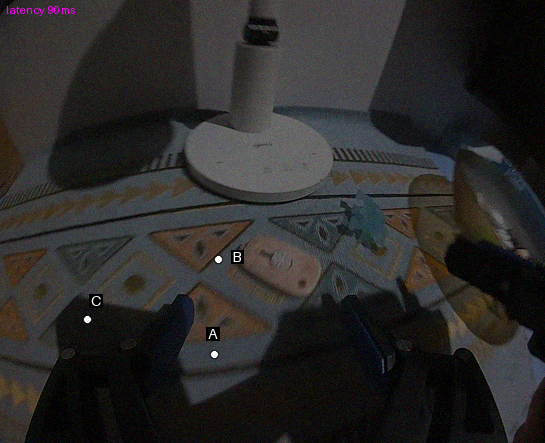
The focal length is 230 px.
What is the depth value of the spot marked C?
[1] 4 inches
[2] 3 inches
[1]
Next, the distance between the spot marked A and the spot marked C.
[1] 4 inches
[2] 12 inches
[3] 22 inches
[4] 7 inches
[1]
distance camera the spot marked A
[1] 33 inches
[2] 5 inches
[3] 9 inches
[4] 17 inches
[2]
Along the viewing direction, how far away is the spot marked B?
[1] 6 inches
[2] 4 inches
[1]
